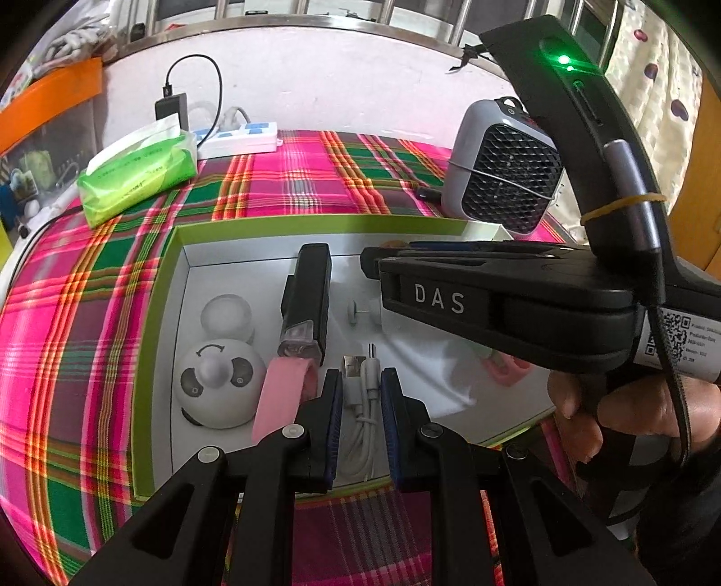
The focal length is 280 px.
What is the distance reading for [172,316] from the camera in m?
0.126

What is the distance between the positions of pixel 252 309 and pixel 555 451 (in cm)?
20.8

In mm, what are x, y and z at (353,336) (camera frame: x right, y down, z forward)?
(-4, 17, 154)

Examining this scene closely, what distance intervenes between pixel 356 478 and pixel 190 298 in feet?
0.450

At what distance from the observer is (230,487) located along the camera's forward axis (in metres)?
0.062

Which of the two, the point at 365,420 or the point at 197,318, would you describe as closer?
the point at 365,420

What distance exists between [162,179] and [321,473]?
282 millimetres

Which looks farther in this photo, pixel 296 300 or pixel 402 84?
pixel 402 84

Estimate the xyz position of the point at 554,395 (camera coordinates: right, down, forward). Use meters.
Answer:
(0.073, 0.033, 0.082)

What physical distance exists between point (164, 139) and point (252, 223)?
0.196m

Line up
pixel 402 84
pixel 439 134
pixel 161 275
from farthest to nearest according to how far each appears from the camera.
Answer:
1. pixel 439 134
2. pixel 402 84
3. pixel 161 275

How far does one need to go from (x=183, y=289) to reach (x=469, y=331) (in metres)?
0.159

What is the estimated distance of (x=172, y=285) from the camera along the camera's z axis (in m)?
0.130

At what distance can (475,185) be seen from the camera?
8.55 inches

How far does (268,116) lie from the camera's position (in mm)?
380

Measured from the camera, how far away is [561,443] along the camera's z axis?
129 mm

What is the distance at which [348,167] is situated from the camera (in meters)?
0.307

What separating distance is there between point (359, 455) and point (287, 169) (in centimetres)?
28.9

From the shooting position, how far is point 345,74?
0.346 m

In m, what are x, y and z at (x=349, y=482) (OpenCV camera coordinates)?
(-0.005, 0.077, 0.104)

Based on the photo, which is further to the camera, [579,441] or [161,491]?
[579,441]

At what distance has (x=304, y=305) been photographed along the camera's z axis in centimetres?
12.8

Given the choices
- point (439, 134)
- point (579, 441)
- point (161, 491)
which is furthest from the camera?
point (439, 134)
